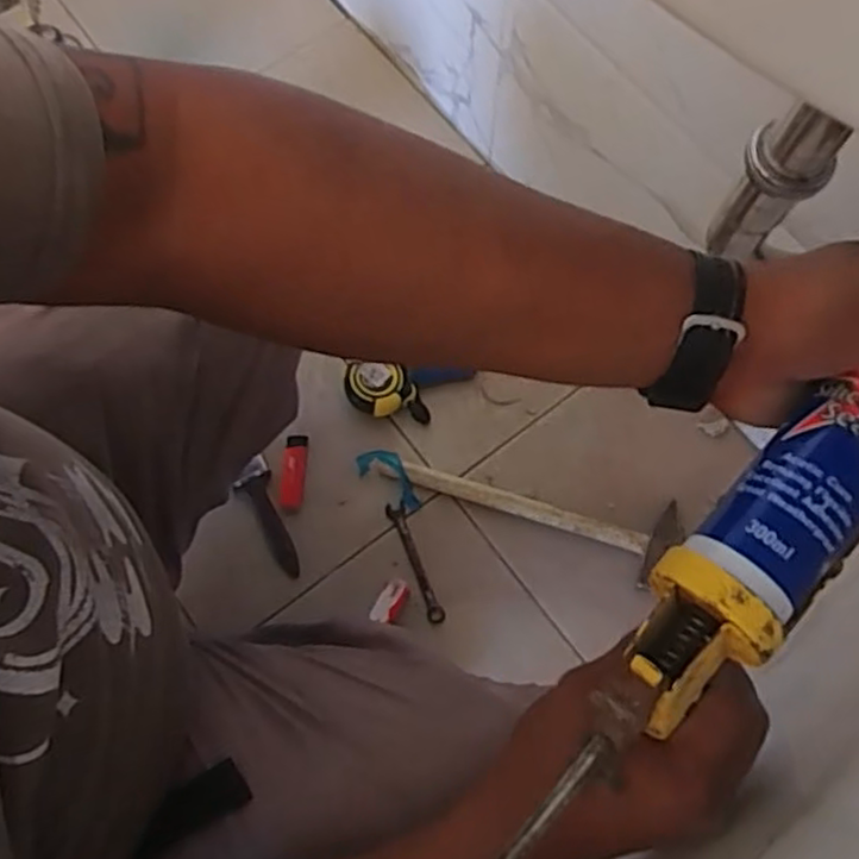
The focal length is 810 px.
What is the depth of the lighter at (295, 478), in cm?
89.9
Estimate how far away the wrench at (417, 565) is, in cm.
87.1
